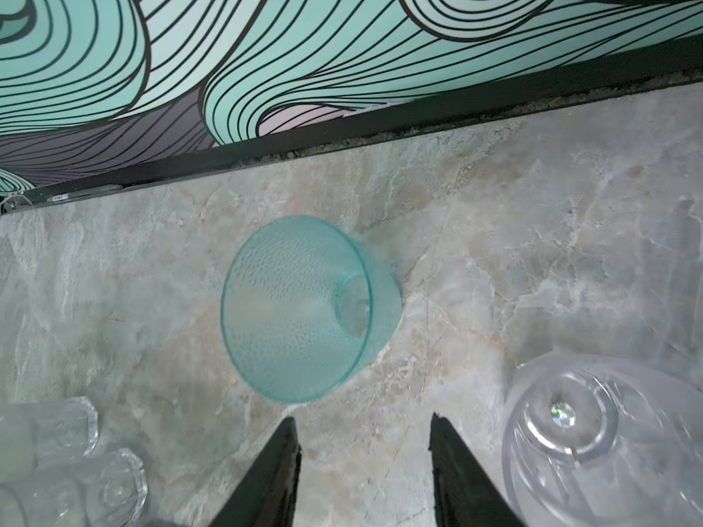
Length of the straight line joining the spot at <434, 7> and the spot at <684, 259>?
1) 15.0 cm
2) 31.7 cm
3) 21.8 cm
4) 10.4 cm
3) 21.8 cm
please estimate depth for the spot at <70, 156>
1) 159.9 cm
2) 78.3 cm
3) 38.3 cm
3) 38.3 cm
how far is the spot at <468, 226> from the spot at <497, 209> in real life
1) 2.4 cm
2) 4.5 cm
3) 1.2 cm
1) 2.4 cm
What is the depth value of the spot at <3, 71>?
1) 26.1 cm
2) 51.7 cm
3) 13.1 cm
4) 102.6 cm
1) 26.1 cm
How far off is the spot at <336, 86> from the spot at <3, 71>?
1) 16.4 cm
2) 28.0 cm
2) 28.0 cm
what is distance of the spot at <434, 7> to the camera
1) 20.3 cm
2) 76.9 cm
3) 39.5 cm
1) 20.3 cm
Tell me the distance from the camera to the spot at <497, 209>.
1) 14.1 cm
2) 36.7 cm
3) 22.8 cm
3) 22.8 cm
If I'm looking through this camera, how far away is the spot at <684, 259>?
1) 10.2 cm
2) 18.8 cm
2) 18.8 cm
